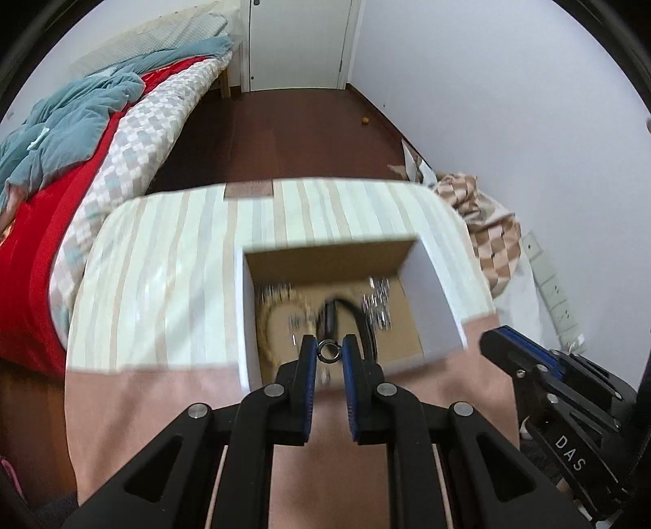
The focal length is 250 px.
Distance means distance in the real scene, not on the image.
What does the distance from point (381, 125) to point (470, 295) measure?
1.619 metres

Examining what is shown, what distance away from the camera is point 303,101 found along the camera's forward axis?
5.210 ft

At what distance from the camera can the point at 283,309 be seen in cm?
25.8

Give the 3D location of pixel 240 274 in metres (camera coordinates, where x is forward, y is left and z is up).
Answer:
(0.195, 0.071, 0.001)

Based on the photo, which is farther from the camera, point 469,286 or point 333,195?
point 333,195

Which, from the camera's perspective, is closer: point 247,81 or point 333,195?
point 333,195

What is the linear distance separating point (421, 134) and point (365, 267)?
1228mm

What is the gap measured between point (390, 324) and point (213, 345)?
19.0 cm

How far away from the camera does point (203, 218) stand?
30.8 cm

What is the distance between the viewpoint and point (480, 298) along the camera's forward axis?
0.297m

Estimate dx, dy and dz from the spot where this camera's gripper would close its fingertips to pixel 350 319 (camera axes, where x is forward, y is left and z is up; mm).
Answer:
(131, -25, -11)

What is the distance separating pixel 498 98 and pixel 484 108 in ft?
0.298

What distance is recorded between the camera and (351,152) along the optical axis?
1.241 meters

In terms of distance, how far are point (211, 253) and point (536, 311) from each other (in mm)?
864

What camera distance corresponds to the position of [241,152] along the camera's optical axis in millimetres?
1149

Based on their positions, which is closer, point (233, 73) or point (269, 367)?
point (269, 367)

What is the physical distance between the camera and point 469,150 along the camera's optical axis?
0.827m

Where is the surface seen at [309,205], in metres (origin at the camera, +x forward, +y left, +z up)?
(0.341, 0.025, 0.099)

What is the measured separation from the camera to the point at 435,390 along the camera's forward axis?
0.231 meters

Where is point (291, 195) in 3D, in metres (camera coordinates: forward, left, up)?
(0.348, 0.052, 0.118)

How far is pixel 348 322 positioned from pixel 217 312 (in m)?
0.140

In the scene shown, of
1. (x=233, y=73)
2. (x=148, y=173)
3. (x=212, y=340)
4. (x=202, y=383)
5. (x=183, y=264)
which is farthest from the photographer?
(x=233, y=73)

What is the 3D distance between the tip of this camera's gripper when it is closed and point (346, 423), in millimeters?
131

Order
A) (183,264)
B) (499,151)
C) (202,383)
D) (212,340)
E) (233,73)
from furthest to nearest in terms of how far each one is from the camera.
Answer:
(233,73)
(499,151)
(183,264)
(212,340)
(202,383)

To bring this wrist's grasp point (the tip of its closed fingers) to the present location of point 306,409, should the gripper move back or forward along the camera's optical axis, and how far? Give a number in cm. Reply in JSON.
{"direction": "back", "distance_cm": 6.2}

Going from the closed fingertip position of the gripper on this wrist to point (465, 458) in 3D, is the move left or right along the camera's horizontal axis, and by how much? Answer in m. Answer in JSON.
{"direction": "right", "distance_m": 0.033}

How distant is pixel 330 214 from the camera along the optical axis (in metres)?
0.338
